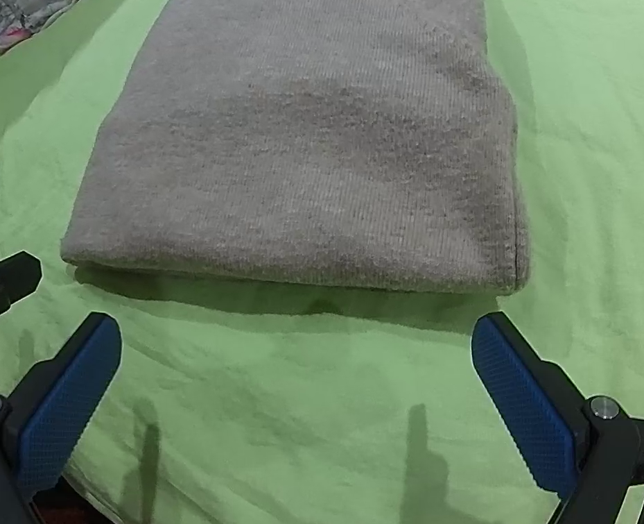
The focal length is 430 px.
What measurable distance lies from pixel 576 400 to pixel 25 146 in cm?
41.0

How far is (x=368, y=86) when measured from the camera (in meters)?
0.18

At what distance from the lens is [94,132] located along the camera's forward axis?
29.2 cm

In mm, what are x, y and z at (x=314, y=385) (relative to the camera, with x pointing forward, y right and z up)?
(181, -3, -54)

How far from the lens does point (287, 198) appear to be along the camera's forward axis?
18.2 cm

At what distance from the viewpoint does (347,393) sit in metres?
0.18

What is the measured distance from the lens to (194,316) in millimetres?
205

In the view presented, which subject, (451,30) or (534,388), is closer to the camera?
(534,388)

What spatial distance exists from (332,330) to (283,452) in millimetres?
59

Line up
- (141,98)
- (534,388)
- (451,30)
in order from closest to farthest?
(534,388)
(451,30)
(141,98)

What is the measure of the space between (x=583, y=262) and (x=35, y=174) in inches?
14.91

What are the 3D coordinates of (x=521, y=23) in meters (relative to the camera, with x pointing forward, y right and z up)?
(0.252, 0.149, 0.165)

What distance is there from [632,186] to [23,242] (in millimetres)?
391

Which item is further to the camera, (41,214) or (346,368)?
(41,214)

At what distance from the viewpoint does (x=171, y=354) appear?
0.651ft

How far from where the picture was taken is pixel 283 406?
0.589ft

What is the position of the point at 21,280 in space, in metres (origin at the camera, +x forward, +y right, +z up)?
(0.145, -0.123, -0.012)

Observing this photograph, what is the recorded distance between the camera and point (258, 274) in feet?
0.59

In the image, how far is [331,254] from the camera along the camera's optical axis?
0.17 metres

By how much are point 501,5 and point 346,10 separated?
0.14 meters

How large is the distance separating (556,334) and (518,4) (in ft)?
0.81

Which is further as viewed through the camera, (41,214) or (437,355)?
(41,214)

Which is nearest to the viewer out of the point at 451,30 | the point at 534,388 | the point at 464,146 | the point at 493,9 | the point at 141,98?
the point at 534,388
